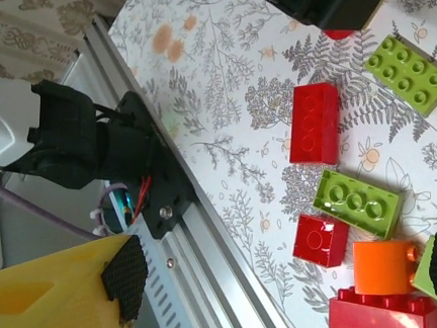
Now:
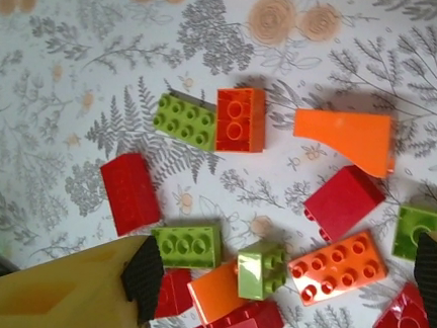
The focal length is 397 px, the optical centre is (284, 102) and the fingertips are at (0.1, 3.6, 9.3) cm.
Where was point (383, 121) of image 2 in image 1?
out of view
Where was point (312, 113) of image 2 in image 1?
out of view
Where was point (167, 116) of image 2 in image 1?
[385, 61]
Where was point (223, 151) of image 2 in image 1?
out of view
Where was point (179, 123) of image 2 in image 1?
[398, 72]
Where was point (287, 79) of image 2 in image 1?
out of view
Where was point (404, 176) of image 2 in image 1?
out of view
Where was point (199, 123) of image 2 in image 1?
[425, 80]
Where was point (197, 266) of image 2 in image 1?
[364, 229]
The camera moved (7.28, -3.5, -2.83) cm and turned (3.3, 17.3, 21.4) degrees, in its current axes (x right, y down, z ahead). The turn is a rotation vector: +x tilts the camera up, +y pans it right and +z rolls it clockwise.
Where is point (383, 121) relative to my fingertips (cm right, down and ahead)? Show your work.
In image 1: out of view, so can't triangulate
Depth ≈ 24.1 cm
Right of the camera = (x − centre x) × depth / focal length = (383 − 284) × 24.1 / 397 = 6.0 cm
Down from the camera = (y − centre y) × depth / focal length = (121 − 102) × 24.1 / 397 = 1.2 cm
From the fingertips = (right, down, depth) − fingertips = (6.0, 1.2, 24.1) − (0.1, 3.6, 9.3) = (5.9, -2.4, 14.8) cm
Between the fingers? no
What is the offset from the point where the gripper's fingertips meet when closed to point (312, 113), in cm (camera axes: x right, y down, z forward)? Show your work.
In image 1: out of view, so can't triangulate
Depth ≈ 26.1 cm
Right of the camera = (x − centre x) × depth / focal length = (312 − 284) × 26.1 / 397 = 1.8 cm
Down from the camera = (y − centre y) × depth / focal length = (113 − 102) × 26.1 / 397 = 0.7 cm
From the fingertips = (right, down, depth) − fingertips = (1.8, 0.7, 26.1) − (0.1, 3.6, 9.3) = (1.7, -2.9, 16.8) cm
Between the fingers? no
